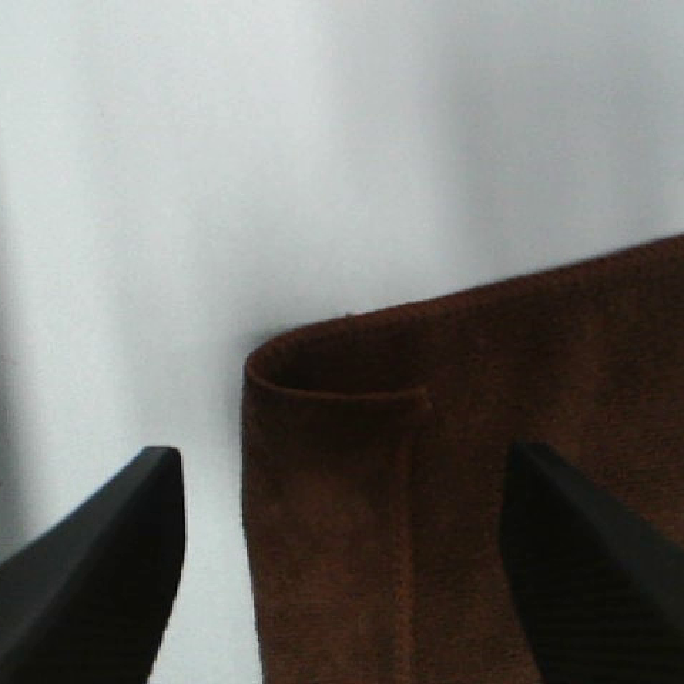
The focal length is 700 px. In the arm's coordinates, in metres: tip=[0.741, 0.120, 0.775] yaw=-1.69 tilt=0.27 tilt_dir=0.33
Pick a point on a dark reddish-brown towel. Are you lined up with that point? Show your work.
Dark reddish-brown towel: at (646, 359)
Spot straight below the gripper: (359, 425)
Offset right in the image ≈ 0.063 m
Offset up in the image ≈ 0.017 m
Image right, in the arm's axes = (cos(yaw), sin(yaw)) = (cos(-1.69), sin(-1.69)) = (-0.119, -0.993)
Image up, in the arm's axes = (-sin(yaw), cos(yaw)) = (0.993, -0.119)
Move = offset right × image right + offset up × image up = 0.063 × (-0.119, -0.993) + 0.017 × (0.993, -0.119) = (0.009, -0.065) m
Target = tip + move = (0.741, 0.120) + (0.009, -0.065) = (0.750, 0.055) m
Length of the move = √(0.009² + (-0.065)²) = 0.066 m
Lined up (within 0.02 m)? 0.066 ≥ 0.02, so no
